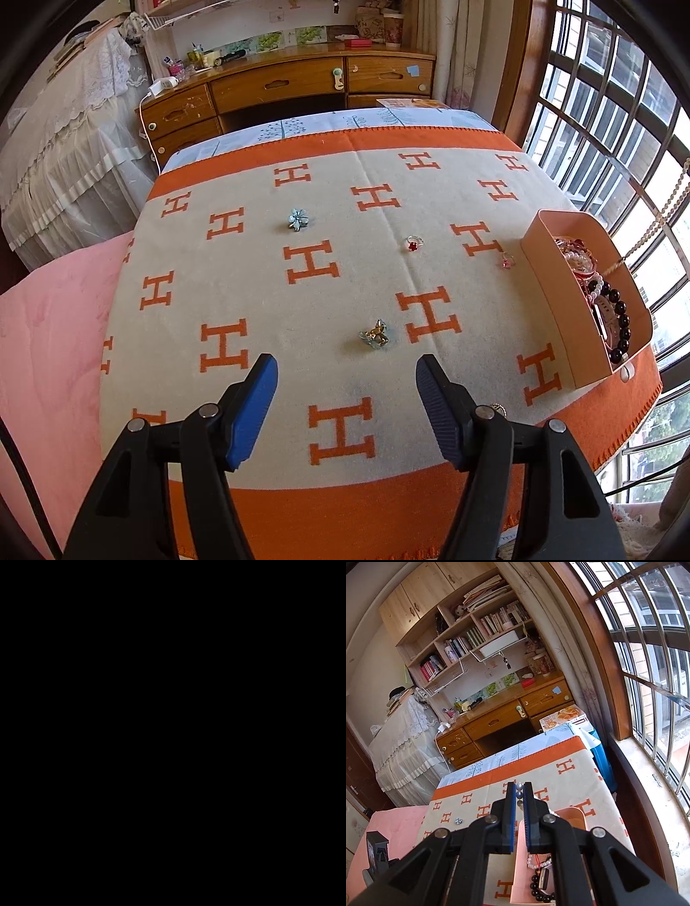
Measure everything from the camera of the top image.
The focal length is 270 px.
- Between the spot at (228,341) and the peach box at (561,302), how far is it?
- approximately 303 millimeters
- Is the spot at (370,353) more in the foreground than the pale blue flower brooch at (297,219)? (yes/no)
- yes
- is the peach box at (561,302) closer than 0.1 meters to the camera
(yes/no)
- no
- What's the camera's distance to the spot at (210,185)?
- approximately 323 millimeters
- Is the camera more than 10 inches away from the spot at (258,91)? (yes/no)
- yes
